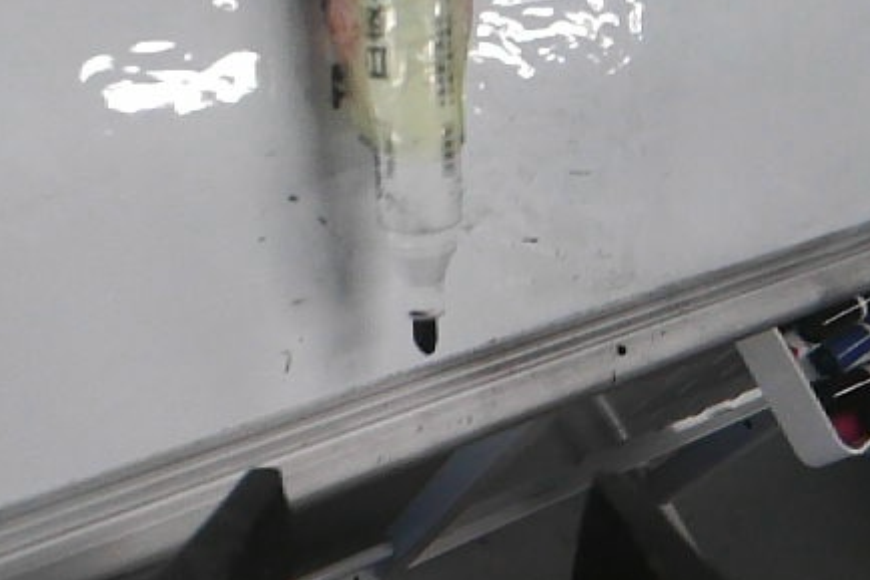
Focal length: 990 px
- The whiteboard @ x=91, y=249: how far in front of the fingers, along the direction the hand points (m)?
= 0.068
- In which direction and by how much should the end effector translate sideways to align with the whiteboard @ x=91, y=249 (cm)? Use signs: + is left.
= +6.1
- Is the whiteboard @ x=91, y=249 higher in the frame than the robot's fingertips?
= yes
